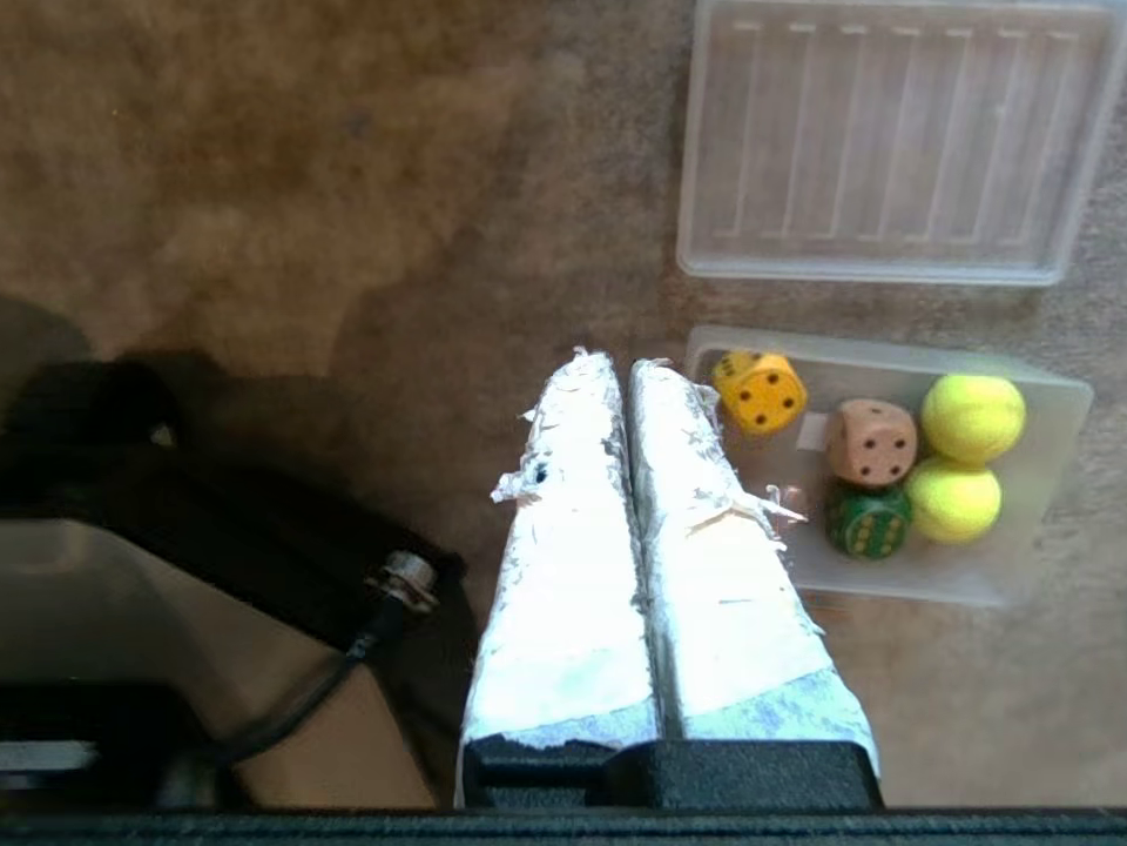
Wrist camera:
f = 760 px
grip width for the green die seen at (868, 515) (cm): 6
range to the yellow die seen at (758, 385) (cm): 52
